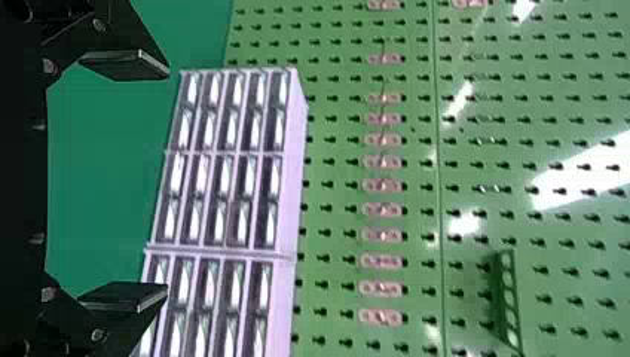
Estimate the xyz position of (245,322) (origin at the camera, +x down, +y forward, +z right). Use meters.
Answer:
(0.205, 0.466, -0.103)

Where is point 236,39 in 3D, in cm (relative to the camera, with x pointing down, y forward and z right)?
(-35.2, 79.3, -19.7)

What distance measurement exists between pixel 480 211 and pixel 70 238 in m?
0.664

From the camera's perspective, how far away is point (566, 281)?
0.565 metres

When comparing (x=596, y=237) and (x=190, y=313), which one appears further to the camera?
(x=596, y=237)

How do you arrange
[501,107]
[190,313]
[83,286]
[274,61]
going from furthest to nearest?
[274,61], [501,107], [190,313], [83,286]

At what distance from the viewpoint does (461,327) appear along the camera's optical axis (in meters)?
0.566

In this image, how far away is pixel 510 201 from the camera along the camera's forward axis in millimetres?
613

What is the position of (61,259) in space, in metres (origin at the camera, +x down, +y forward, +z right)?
(0.092, 0.373, -0.300)

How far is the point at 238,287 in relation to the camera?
47.6 cm

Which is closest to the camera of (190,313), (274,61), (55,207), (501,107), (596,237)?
(55,207)

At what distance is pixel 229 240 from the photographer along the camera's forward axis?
20.02 inches

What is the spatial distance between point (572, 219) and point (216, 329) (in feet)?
2.141

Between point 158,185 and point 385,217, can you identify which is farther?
point 385,217

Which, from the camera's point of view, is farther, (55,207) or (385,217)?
(385,217)

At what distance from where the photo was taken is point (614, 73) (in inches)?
25.71

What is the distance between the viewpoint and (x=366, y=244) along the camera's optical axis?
62.5cm

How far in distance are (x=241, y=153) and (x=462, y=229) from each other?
434mm

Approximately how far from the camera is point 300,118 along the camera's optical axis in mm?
642

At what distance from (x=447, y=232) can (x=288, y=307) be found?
0.329 m

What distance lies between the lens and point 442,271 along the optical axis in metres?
0.596

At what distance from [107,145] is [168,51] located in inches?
8.74

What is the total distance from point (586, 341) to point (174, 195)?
0.737 meters
